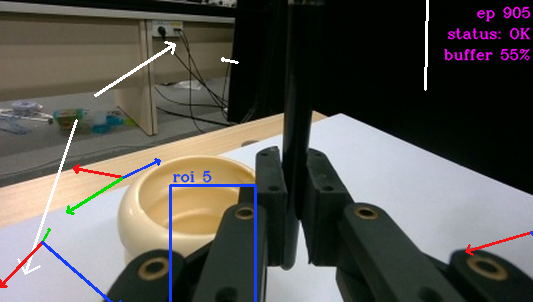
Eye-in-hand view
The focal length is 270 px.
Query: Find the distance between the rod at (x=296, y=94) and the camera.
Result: Approx. 8.1 centimeters.
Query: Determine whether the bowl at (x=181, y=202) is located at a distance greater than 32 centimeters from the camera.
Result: No.
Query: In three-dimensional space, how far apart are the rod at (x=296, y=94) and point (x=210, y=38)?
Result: Approx. 171.5 centimeters.
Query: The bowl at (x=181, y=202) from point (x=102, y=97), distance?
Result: Approx. 228.5 centimeters.
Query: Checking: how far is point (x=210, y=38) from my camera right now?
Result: Approx. 162.7 centimeters.
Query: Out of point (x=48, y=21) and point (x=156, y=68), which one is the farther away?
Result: Point (x=156, y=68).
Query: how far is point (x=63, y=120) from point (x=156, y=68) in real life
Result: Approx. 67.4 centimeters.
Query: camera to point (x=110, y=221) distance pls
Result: Approx. 27.1 centimeters.
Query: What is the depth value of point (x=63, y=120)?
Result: Approx. 163.2 centimeters.
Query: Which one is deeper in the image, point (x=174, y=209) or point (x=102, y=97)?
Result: Point (x=102, y=97).
